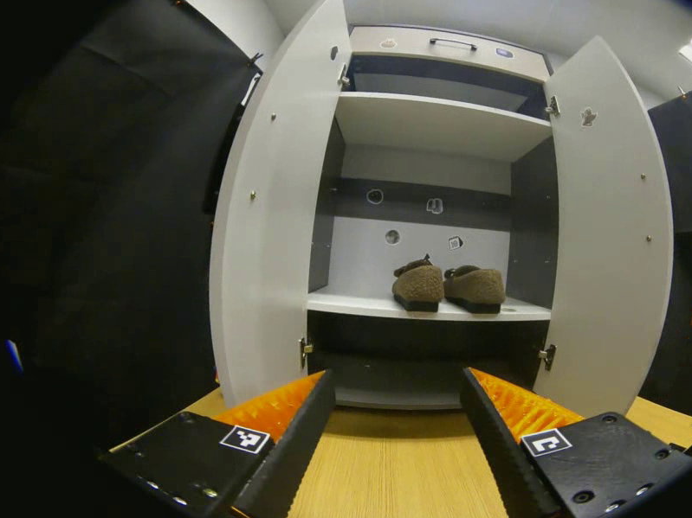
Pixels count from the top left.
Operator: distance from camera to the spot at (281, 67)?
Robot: 236 mm
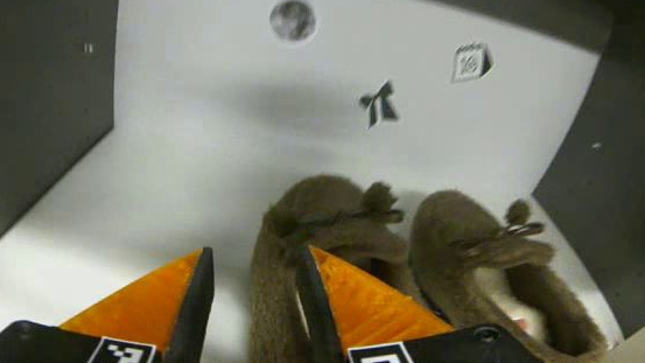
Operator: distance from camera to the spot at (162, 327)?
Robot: 89 mm
